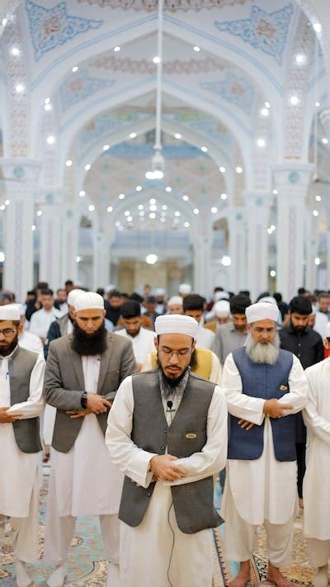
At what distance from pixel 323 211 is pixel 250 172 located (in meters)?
6.98

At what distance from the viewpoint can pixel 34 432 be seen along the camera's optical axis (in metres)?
3.02

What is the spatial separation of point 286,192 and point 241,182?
18.2ft

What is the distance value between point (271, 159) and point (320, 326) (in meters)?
7.49

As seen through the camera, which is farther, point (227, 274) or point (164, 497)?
point (227, 274)

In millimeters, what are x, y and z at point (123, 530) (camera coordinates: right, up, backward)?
(-134, -762, -2332)

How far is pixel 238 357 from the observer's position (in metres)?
3.08

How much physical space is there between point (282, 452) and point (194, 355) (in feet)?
1.96

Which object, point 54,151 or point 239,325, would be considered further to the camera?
point 54,151

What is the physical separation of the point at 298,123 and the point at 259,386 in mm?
7592

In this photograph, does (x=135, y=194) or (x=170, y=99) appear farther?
(x=135, y=194)

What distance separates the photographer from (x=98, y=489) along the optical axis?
9.72 ft

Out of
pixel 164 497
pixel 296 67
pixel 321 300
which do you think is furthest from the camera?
pixel 296 67

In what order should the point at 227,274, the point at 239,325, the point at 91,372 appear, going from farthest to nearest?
the point at 227,274 → the point at 239,325 → the point at 91,372

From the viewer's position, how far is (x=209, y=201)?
2075cm

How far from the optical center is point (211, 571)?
2.28 metres

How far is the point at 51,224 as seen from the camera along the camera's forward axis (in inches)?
535

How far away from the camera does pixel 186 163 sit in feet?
64.1

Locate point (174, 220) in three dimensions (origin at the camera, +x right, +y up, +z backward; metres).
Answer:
(0.36, 2.72, -27.19)

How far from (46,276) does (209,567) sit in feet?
36.5

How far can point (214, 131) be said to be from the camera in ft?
50.3

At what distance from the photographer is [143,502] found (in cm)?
225

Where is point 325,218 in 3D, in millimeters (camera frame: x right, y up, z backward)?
(4207, 1968, -19000)
